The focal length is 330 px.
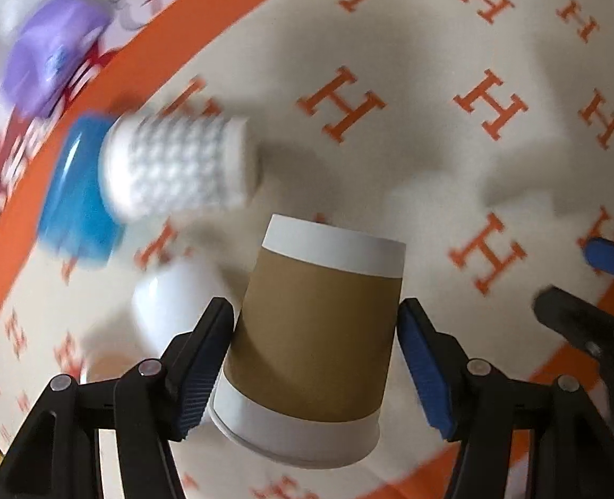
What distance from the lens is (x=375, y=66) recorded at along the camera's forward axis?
0.678 feet

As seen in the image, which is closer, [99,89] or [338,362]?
[338,362]

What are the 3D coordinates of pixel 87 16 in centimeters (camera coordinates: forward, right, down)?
(21.0, -22.9, -22.7)

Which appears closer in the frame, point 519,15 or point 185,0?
point 519,15

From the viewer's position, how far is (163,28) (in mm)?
227

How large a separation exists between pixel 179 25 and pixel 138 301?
9.23 inches

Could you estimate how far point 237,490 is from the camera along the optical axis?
0.24m

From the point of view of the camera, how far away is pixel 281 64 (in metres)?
0.21

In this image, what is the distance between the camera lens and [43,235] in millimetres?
181

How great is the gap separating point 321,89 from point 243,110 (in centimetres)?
5.9

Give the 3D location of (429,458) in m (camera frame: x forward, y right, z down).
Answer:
(0.214, 0.097, 0.174)

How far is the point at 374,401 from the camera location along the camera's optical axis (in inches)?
4.14

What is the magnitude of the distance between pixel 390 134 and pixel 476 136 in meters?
0.07

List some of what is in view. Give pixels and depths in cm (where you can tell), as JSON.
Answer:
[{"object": "white textured cup", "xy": [176, 168], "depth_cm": 16.6}, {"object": "purple pack", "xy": [48, 51]}]

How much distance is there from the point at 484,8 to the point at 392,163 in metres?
0.17

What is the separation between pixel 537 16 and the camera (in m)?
0.18

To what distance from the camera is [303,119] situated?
0.21 m

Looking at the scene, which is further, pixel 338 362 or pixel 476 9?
pixel 476 9
